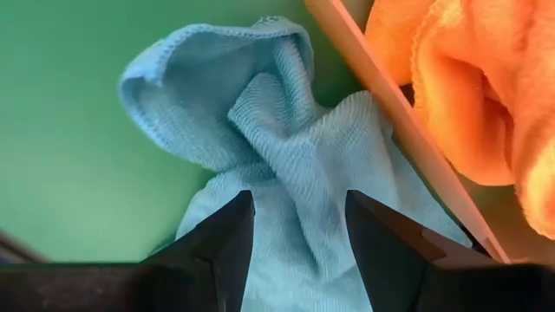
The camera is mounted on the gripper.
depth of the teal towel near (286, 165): 12.0 cm
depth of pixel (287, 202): 14.5 cm
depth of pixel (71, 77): 14.4 cm
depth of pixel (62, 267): 3.5 cm
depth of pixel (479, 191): 17.1 cm
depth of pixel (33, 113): 15.2 cm
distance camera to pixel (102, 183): 16.8 cm
